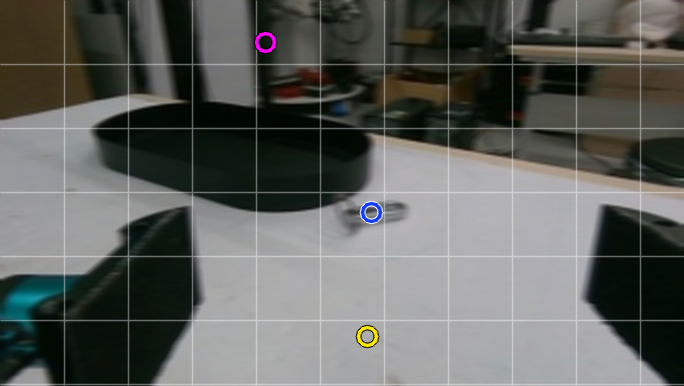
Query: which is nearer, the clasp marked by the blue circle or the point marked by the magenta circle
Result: the clasp marked by the blue circle
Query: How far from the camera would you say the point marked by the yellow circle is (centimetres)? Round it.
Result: 21 cm
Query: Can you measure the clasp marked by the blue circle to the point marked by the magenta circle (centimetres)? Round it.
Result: 23 cm
